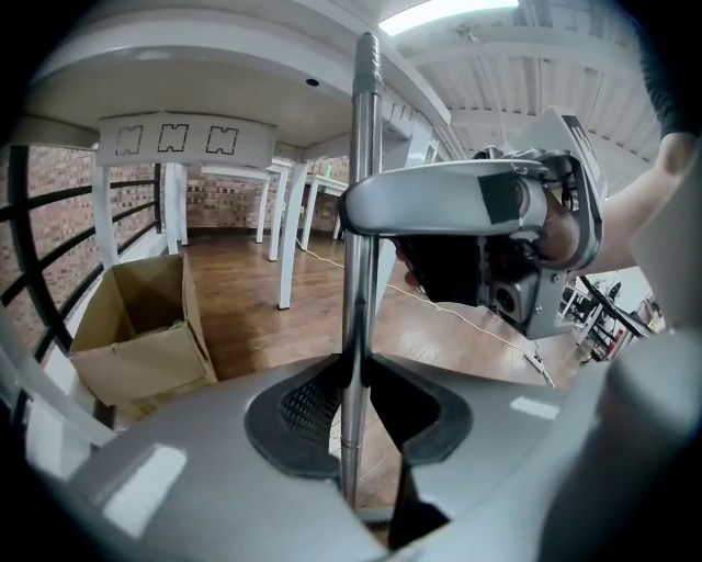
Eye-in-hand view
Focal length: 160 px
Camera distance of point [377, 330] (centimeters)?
Point [377, 330] lies at roughly 84.1 cm from the camera.
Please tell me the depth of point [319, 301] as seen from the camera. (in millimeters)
From the lens, point [319, 301] is about 951 mm away.
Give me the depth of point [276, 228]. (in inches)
Point [276, 228] has a depth from the camera of 46.6 in.
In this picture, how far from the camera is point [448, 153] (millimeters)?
The estimated depth of point [448, 153] from the camera is 3212 mm.
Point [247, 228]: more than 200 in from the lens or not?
Nope
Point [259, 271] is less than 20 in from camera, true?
Nope
